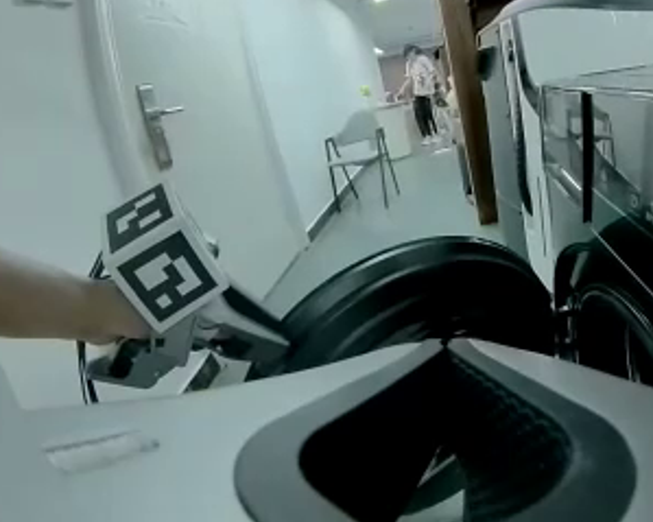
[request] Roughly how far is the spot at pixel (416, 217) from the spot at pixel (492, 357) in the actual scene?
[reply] Around 2.16 m
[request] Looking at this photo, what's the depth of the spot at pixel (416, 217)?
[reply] Around 2.16 m
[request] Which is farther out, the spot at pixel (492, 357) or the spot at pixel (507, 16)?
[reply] The spot at pixel (507, 16)
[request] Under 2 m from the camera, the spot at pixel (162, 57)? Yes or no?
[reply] Yes
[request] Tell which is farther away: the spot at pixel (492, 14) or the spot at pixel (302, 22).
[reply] The spot at pixel (302, 22)
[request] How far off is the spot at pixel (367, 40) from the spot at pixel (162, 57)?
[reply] Around 3.13 m
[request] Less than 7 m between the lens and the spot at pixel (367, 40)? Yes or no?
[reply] Yes
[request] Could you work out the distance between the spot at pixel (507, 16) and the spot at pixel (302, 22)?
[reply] Around 2.52 m
